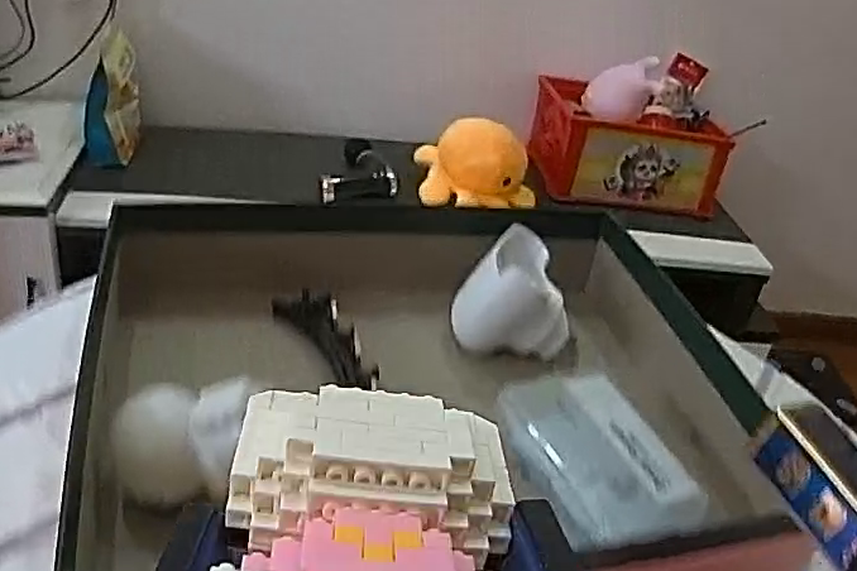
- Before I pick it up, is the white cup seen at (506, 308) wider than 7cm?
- no
